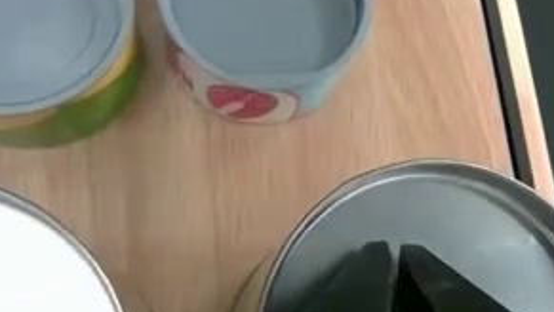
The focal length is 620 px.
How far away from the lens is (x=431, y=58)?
8.82 inches

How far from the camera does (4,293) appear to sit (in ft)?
0.312

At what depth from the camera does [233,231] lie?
0.649ft

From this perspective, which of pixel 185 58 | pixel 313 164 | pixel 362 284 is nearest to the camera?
pixel 362 284

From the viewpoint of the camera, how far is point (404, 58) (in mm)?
222

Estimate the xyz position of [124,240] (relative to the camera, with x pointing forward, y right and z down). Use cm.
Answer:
(19.3, -4.5, 2.6)

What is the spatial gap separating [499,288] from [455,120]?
120mm

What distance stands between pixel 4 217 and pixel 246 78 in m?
0.090

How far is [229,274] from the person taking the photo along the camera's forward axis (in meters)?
0.194

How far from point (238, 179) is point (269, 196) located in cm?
1.1

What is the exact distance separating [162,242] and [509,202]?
115 mm

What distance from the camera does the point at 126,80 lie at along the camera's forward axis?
192 mm

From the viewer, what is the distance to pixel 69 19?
0.179m

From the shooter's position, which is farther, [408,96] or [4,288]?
[408,96]

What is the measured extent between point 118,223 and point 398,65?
109mm

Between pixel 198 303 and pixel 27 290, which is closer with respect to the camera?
pixel 27 290

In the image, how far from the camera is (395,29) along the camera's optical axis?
225mm

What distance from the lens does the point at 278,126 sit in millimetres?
209

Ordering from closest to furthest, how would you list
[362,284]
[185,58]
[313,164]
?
[362,284]
[185,58]
[313,164]

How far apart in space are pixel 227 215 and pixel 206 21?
6.0 cm

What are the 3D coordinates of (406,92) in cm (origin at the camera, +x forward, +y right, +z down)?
(21.9, 4.7, -2.3)

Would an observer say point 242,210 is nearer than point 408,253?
No

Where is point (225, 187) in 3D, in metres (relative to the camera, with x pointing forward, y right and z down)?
(0.201, -0.016, 0.010)
